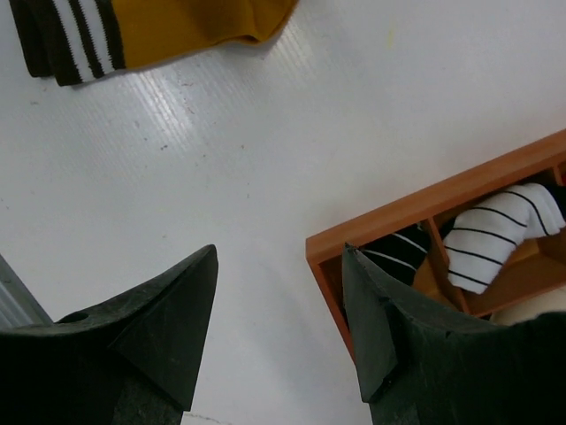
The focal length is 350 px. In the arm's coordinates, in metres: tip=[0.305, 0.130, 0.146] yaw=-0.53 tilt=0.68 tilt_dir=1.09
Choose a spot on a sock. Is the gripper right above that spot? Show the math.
Sock: at (77, 42)
Spot straight below the gripper: (292, 200)
Error right in the picture ≈ -0.162 m
Error up in the picture ≈ 0.123 m
Picture right, in the arm's axes = (cos(yaw), sin(yaw)) = (cos(-0.53), sin(-0.53)) = (0.863, -0.506)
Picture up, in the arm's axes = (-sin(yaw), cos(yaw)) = (0.506, 0.863)
Move = error right × picture right + error up × picture up = -0.162 × (0.863, -0.506) + 0.123 × (0.506, 0.863) = (-0.078, 0.188) m
Target = tip + move = (0.305, 0.130) + (-0.078, 0.188) = (0.227, 0.318) m
Length of the move = √((-0.078)² + 0.188²) = 0.204 m
Lined up (within 0.02 m)? 0.204 ≥ 0.02, so no
